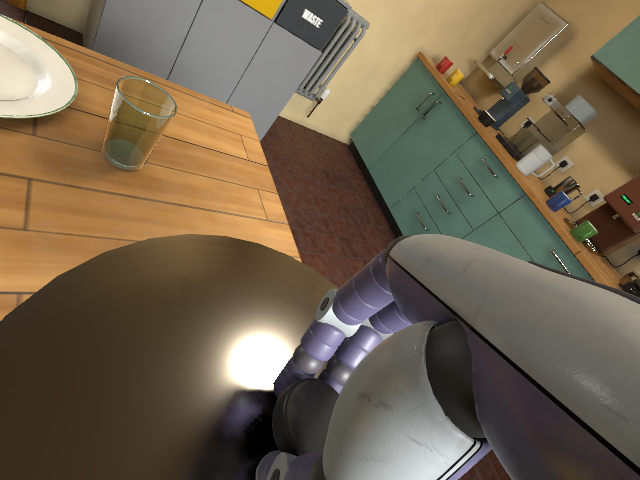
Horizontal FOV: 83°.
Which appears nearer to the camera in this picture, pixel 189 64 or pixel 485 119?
pixel 189 64

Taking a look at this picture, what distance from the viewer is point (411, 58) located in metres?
2.624

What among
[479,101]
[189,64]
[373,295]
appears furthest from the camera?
[479,101]

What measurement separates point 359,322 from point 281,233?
19.44 inches

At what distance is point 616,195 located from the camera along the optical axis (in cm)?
184.4

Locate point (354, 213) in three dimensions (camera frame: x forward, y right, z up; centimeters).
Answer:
(249.5, 23.7, 18.2)

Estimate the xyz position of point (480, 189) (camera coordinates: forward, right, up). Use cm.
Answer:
(215.2, 95.2, 29.9)

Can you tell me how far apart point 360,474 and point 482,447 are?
0.092ft

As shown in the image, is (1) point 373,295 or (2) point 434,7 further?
(2) point 434,7

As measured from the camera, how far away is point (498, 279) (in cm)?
7.9

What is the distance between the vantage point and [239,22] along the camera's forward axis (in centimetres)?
165.2

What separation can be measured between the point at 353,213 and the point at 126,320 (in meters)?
2.348

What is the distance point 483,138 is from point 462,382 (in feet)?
7.766

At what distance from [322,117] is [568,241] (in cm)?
184.8

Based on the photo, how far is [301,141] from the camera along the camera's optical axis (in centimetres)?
263.9

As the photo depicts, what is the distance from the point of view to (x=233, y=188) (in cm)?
63.8

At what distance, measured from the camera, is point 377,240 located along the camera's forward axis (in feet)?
8.108

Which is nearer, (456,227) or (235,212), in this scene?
(235,212)

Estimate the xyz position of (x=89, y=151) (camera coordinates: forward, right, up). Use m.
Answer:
(0.496, -0.315, 0.121)

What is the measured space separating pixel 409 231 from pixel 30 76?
2232 millimetres

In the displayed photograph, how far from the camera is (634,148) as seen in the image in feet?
6.953

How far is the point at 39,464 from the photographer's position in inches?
4.91

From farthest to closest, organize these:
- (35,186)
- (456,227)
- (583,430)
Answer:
(456,227), (35,186), (583,430)
